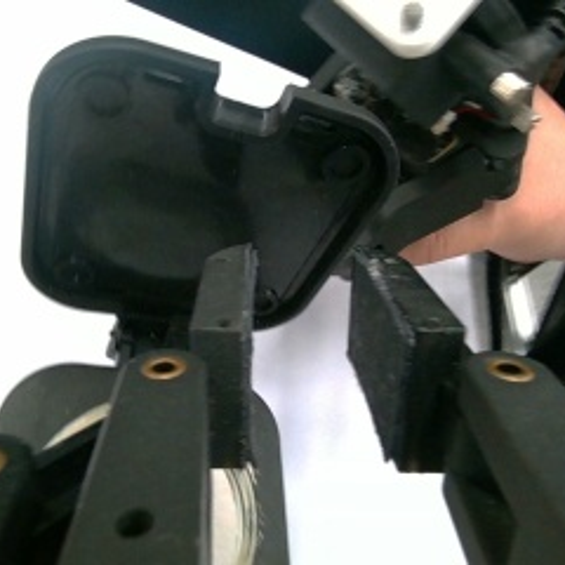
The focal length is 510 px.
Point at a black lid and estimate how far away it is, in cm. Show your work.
Position in the image: (177, 173)
Edge pixels: (28, 153), (355, 235)
Size in pixels = sqrt((355 - 28)**2 + (235 - 153)**2) = 337 px
True size ~ 7.0 cm
Depth = focal length * true size / size in pixels = 510 * 7.0 / 337 = 10.6 cm
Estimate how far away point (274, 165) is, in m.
0.11
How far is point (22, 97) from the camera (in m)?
0.28
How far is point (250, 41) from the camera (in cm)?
39.2
